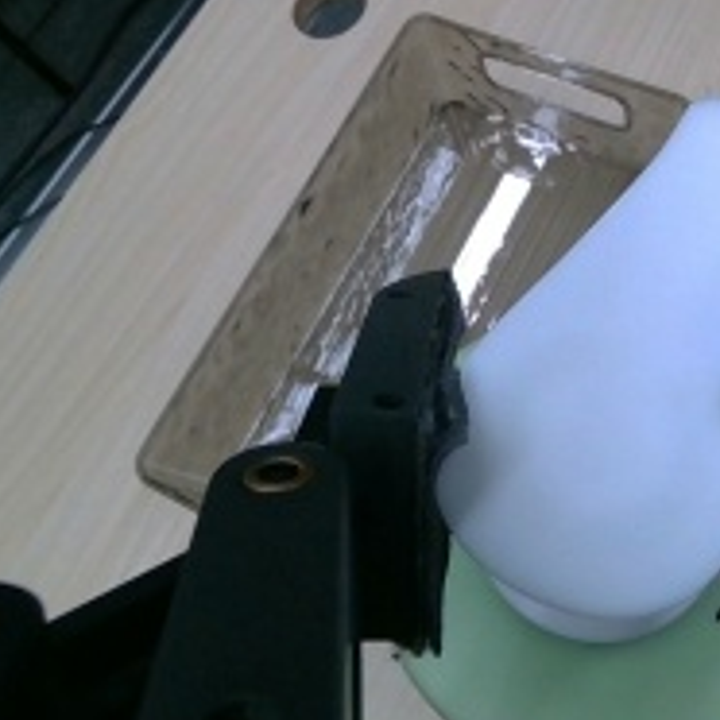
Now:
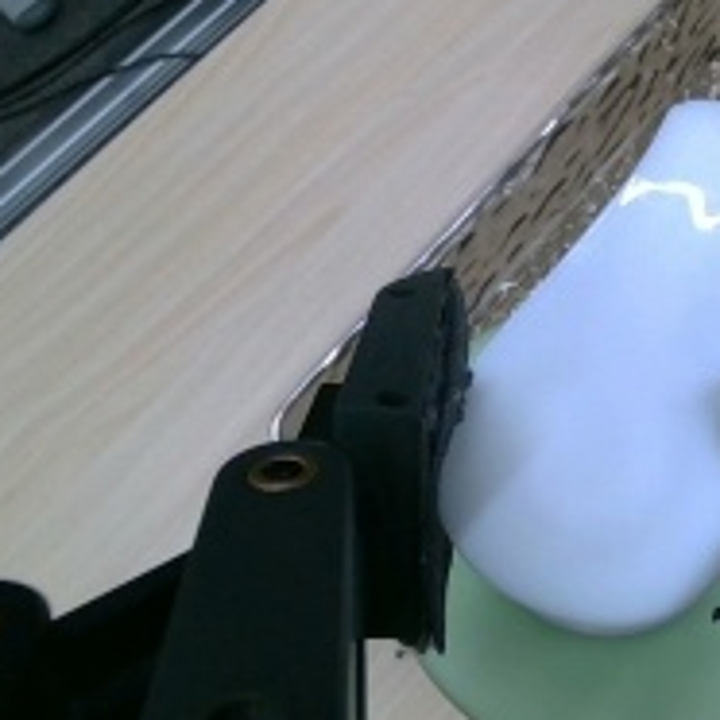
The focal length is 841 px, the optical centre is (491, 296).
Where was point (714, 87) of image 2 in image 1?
[449, 136]
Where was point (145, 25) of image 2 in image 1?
[40, 174]
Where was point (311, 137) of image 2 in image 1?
[152, 248]
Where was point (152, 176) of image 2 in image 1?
[35, 308]
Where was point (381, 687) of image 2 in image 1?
hidden
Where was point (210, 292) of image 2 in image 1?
[97, 386]
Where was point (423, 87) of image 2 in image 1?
[231, 188]
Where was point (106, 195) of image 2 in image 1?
[1, 332]
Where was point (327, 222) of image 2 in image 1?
[176, 310]
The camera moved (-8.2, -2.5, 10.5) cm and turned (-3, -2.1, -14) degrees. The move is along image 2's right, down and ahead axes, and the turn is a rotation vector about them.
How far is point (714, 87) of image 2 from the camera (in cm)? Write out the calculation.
Match in image 1: (449, 136)
Lens distortion: small
Without the rotation = (449, 136) rotated by (3, 2.1, 14) degrees = (525, 89)
Disparity in x = 525 - 714 = -189 px
Pixels from centre = 525 - 491 = 34 px
Depth = (focal length × move right - pixels from centre × move ahead) / disparity = (841 × (-8.2) - 34 × 10.5) / (-189) = (-6896.2 - 357) / (-189) = -7253.2 / (-189) = 38.4 cm
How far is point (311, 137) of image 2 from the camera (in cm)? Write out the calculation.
Match in image 1: (152, 248)
Lens distortion: small
Without the rotation = (152, 248) rotated by (3, 2.1, 14) degrees = (212, 129)
Disparity in x = 212 - 311 = -99 px
Pixels from centre = 212 - 491 = -279 px
Depth = (focal length × move right - pixels from centre × move ahead) / disparity = (841 × (-8.2) - (-279) × 10.5) / (-99) = (-6896.2 - (-2929.5)) / (-99) = -3966.7 / (-99) = 40.1 cm
